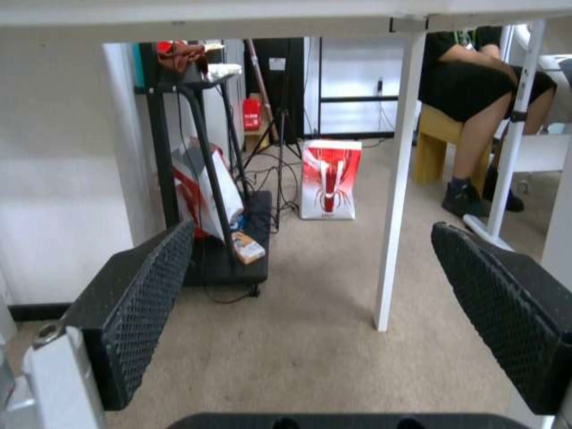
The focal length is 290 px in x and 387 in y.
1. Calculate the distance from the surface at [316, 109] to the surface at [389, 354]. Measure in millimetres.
2252 millimetres
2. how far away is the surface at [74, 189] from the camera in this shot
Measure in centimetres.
87.4 centimetres
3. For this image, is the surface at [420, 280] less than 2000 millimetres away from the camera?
yes
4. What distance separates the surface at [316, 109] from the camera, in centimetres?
284.1 centimetres
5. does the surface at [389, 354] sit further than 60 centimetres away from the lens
yes
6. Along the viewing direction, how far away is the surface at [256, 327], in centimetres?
98.1 centimetres
